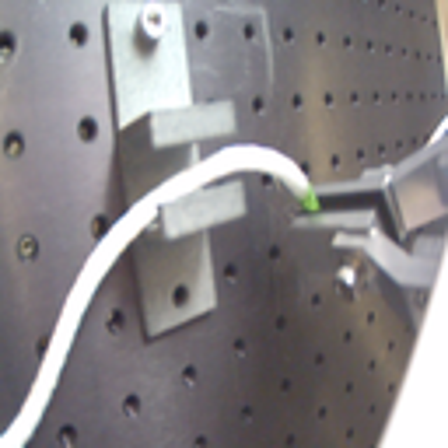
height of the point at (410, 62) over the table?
0.0 in
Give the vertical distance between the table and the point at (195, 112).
1.1 in
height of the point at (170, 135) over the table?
1.1 in
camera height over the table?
4.7 in
